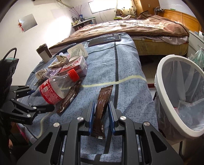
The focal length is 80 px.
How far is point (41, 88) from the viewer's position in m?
0.14

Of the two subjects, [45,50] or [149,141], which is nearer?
[149,141]

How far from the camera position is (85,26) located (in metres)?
1.50

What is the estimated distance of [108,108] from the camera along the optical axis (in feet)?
0.36

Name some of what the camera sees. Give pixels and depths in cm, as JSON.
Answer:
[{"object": "bottle", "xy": [53, 88], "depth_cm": 13.9}, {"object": "brown snack wrapper", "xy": [103, 100], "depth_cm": 11.6}, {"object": "phone", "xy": [104, 40], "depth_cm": 32.6}, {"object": "white-rimmed bin", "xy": [164, 88], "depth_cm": 10.9}]

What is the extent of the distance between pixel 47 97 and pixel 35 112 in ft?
0.14

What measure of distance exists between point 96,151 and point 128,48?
272 millimetres

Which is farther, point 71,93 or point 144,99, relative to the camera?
point 71,93

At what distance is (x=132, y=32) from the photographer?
1.764 ft

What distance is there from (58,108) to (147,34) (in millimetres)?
796

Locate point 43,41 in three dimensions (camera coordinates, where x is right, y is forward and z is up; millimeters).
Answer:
(-1174, 1142, 895)

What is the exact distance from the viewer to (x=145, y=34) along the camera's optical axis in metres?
0.51

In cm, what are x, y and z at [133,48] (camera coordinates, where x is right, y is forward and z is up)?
(11.4, 23.1, 12.2)

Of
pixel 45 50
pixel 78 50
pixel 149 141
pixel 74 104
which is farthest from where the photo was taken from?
pixel 45 50

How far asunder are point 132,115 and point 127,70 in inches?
3.81

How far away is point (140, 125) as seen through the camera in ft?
0.22

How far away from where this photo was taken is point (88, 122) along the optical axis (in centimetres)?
7.5

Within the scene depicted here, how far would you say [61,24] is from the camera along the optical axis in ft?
4.97
